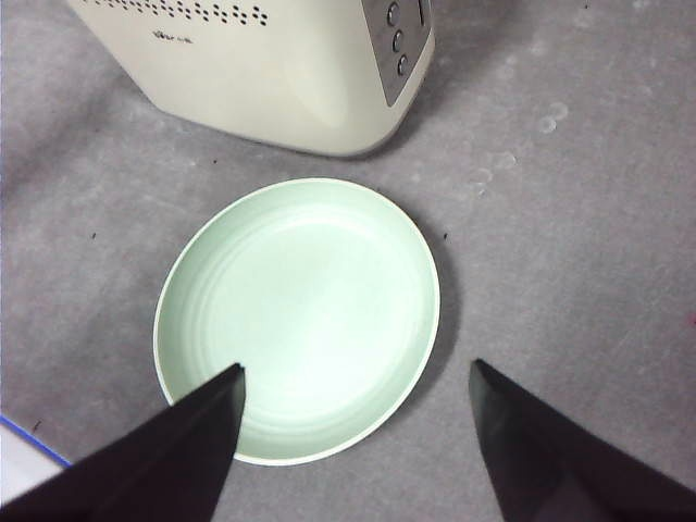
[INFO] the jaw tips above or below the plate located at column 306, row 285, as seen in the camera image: Below
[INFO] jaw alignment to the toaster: Left: 23 mm and up: 68 mm
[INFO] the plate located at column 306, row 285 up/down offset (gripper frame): Down: 74 mm
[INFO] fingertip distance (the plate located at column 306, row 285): 234 mm
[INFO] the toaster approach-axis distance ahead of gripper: 223 mm
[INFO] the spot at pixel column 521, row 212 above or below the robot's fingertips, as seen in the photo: Above
